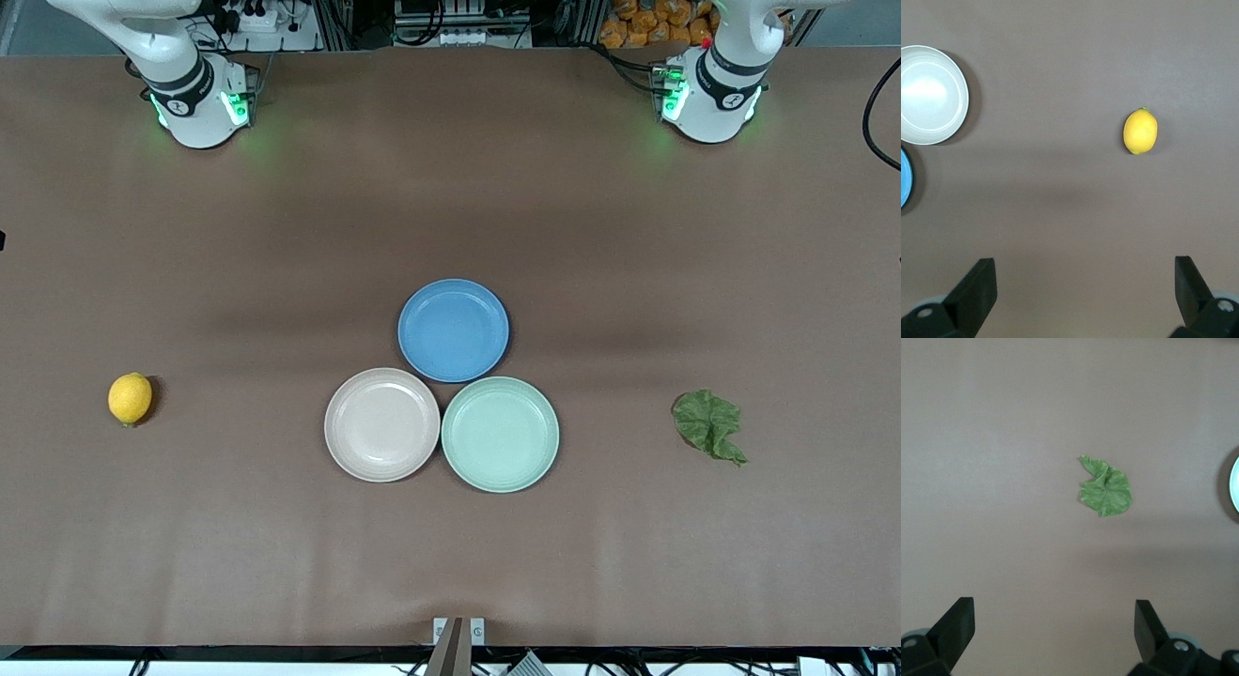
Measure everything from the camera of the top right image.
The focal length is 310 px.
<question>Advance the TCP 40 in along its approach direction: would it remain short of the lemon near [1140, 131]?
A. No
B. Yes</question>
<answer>A. No</answer>
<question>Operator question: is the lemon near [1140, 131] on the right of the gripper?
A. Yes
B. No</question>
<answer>A. Yes</answer>
